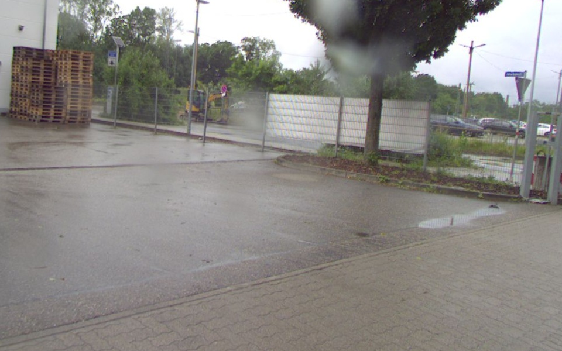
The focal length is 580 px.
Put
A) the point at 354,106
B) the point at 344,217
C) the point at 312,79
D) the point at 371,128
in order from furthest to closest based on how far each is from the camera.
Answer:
1. the point at 312,79
2. the point at 354,106
3. the point at 371,128
4. the point at 344,217

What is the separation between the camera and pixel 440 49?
13814 mm

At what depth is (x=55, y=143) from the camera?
14.4 m

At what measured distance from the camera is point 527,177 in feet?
40.4

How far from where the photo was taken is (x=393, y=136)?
50.4 feet

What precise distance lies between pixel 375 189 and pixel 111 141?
28.7 feet

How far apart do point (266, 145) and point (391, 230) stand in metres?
11.6

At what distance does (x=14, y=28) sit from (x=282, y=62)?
2412 cm

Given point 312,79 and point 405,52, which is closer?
point 405,52

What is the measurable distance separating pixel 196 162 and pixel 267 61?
105 ft

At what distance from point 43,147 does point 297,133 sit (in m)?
7.25

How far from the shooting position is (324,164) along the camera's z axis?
14.0 metres

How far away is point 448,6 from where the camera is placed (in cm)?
1367

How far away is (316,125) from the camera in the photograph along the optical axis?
54.8 ft

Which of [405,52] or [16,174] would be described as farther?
[405,52]

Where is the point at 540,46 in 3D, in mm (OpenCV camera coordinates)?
(14397, -7134, 36089)

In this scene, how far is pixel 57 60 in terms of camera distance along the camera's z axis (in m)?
22.6

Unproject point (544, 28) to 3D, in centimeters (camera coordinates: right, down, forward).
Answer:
(1462, -808, 3604)

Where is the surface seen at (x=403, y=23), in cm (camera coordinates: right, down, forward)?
(253, -311, 1292)

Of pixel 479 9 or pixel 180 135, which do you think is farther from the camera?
pixel 180 135

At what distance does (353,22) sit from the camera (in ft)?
43.1

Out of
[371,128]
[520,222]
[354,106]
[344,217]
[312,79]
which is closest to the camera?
[344,217]

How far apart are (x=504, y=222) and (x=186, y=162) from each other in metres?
6.84
